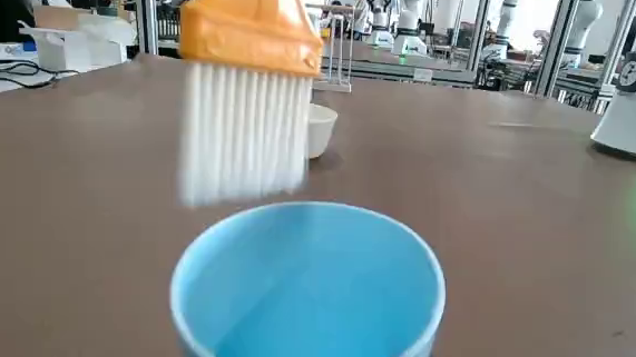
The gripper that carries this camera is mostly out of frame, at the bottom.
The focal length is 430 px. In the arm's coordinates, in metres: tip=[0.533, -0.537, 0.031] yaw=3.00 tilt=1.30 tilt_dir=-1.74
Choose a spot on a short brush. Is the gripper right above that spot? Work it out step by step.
Short brush: at (250, 66)
Spot straight below the gripper: (315, 351)
Error right in the picture ~ -0.026 m
Error up in the picture ~ 0.007 m
Picture right, in the arm's axes = (cos(yaw), sin(yaw)) = (cos(3.00), sin(3.00)) = (-0.990, 0.141)
Picture up, in the arm's axes = (-sin(yaw), cos(yaw)) = (-0.141, -0.990)
Move = error right * picture right + error up * picture up = -0.026 * (-0.990, 0.141) + 0.007 * (-0.141, -0.990) = (0.025, -0.011) m
New position = tip + move = (0.533, -0.537) + (0.025, -0.011) = (0.558, -0.548) m
Length of the move = sqrt(0.025**2 + (-0.011)**2) = 0.027 m
Lined up (within 0.02 m)? 0.027 >= 0.02, so no
